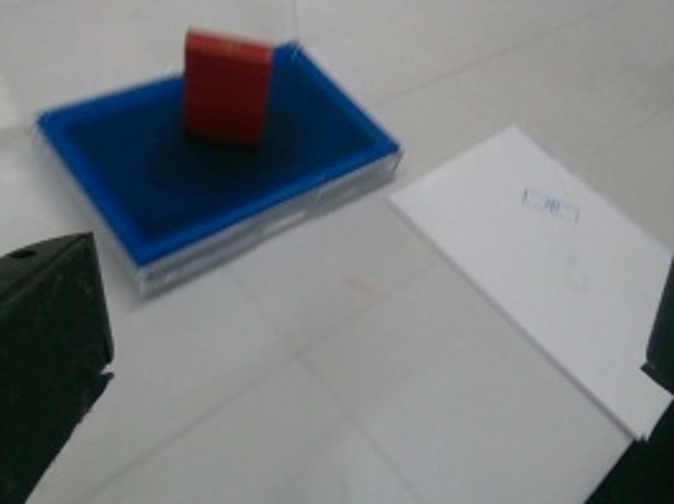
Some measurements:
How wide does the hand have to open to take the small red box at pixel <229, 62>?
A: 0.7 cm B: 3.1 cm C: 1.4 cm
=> B: 3.1 cm
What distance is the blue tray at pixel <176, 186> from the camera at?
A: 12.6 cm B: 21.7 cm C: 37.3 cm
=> B: 21.7 cm
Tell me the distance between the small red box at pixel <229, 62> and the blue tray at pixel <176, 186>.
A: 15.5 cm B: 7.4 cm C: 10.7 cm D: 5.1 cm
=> D: 5.1 cm
